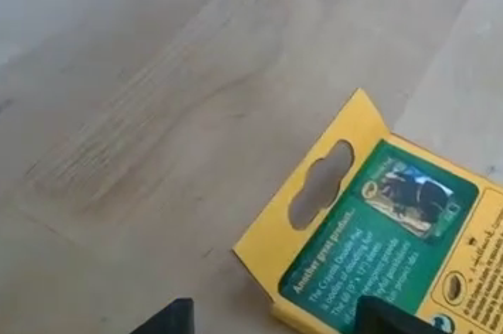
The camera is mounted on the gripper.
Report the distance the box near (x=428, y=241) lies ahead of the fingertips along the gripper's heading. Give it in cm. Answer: 2.5 cm
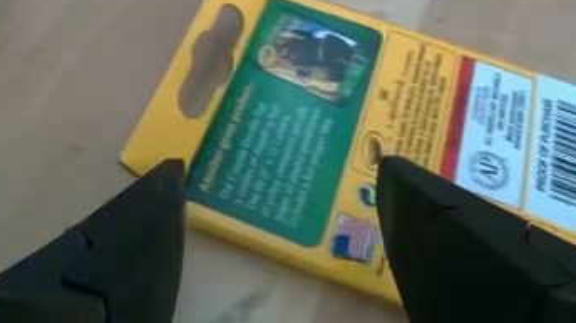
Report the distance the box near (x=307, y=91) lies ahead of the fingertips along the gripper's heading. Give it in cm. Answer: 3.1 cm
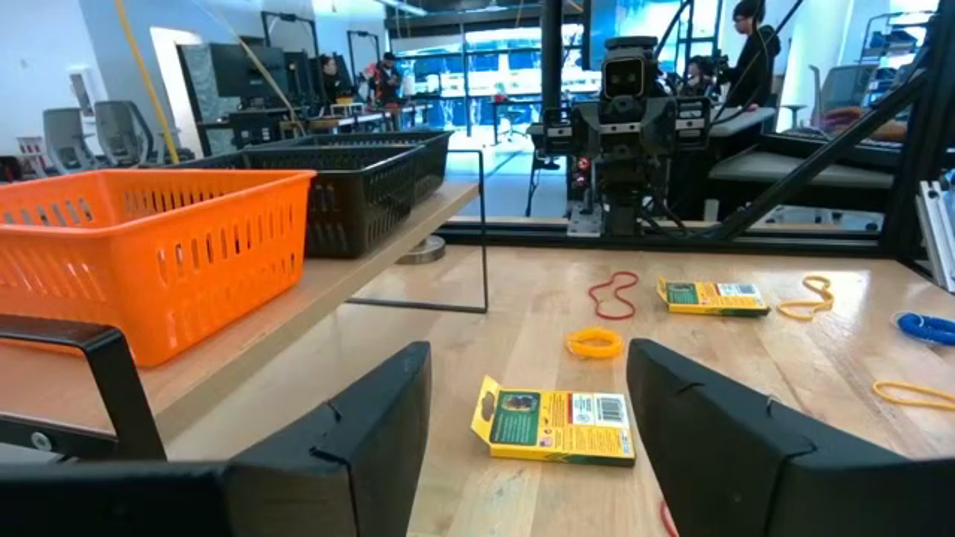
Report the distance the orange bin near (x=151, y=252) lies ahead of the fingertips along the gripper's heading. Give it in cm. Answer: 5.5 cm
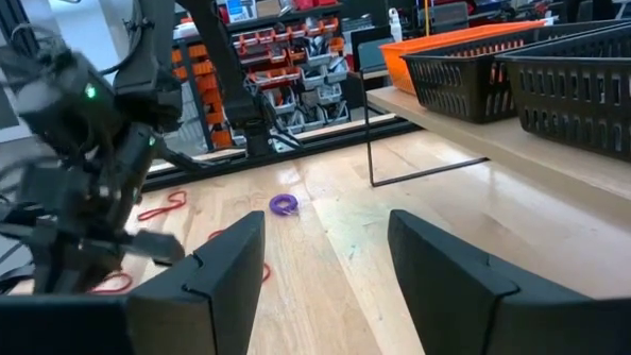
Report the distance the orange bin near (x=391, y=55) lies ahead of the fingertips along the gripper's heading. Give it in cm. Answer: 35.1 cm
